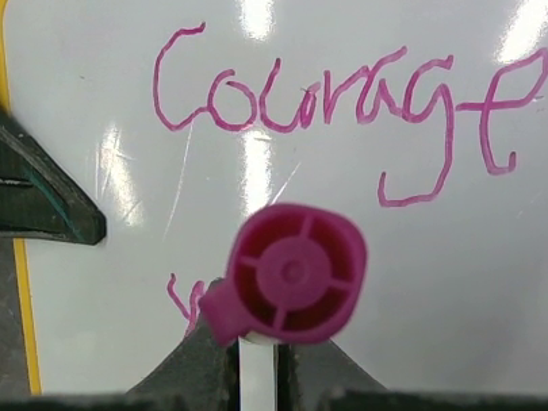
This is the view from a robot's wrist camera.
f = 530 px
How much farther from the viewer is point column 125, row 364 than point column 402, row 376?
Roughly 0.044 m farther from the camera.
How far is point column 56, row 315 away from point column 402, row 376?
Estimated: 0.155 m.
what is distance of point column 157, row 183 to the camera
Point column 157, row 183 sits about 0.208 m away.
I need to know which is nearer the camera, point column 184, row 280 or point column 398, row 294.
Point column 398, row 294 sits closer.
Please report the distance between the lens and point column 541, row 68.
It's roughly 0.155 m from the lens.
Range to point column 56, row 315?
Point column 56, row 315 sits about 0.238 m away.
